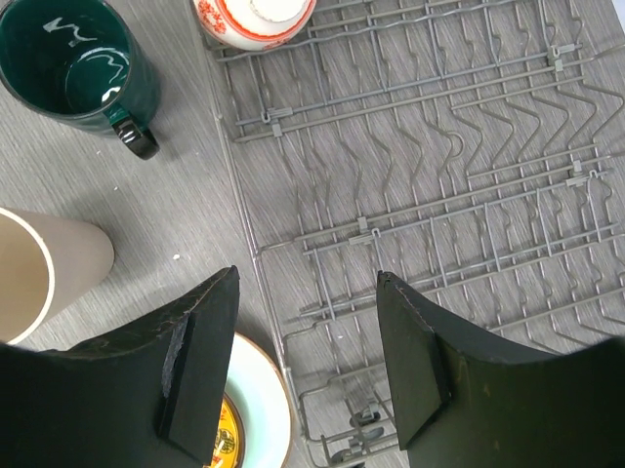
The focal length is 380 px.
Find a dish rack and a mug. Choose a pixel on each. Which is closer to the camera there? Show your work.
Dish rack: pixel (424, 140), depth: about 37.6 cm
Mug: pixel (248, 24), depth: about 28.5 cm
Compare the depths: 28.5 < 37.6
Answer: mug
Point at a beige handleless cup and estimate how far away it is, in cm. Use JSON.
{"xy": [55, 258], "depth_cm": 22.2}
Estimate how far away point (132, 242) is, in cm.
34.6
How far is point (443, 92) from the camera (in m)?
0.372
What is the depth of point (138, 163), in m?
0.343
